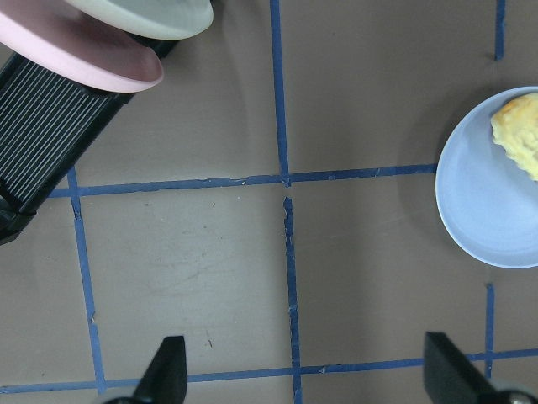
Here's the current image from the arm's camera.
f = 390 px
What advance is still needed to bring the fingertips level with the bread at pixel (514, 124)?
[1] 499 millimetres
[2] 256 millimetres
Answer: [2]
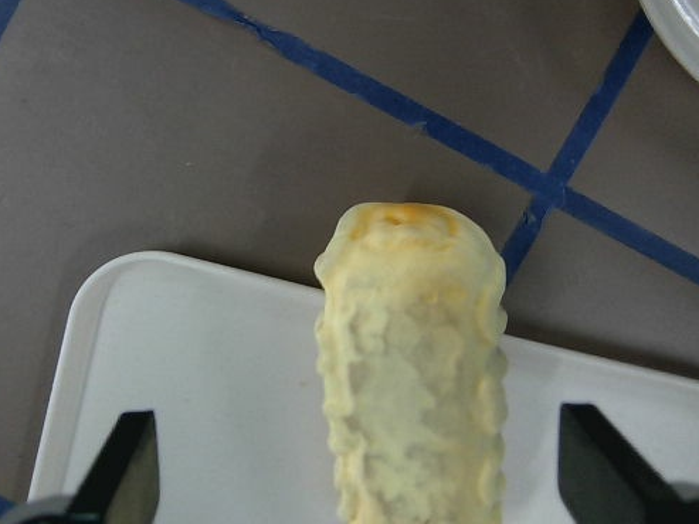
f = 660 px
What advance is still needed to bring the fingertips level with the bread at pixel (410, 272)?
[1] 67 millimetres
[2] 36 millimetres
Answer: [1]
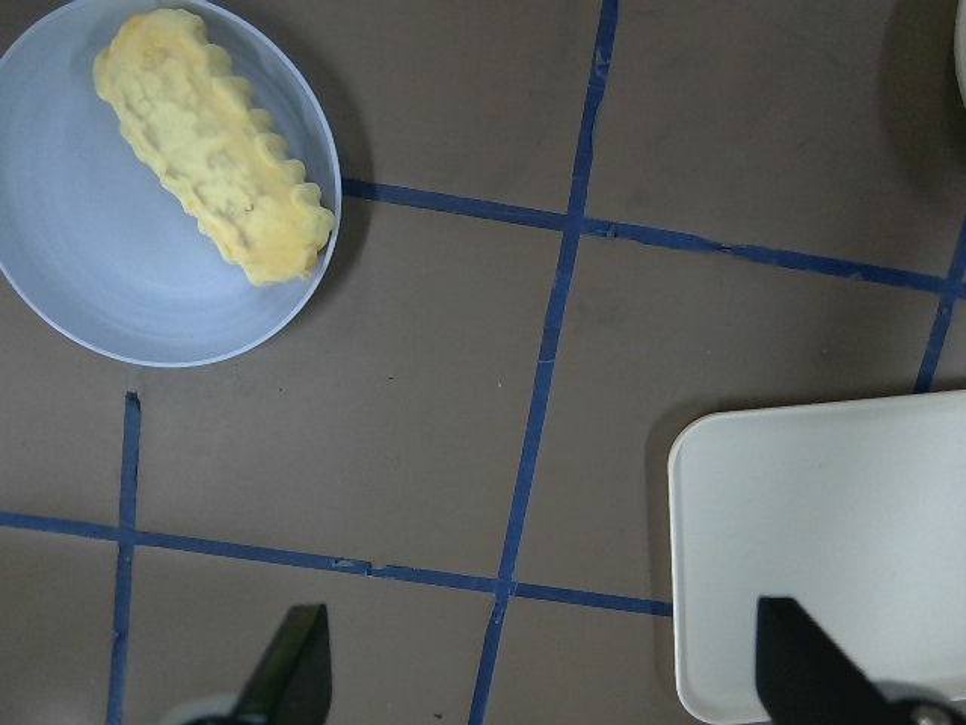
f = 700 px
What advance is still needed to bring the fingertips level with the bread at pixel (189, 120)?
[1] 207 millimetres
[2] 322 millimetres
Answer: [1]
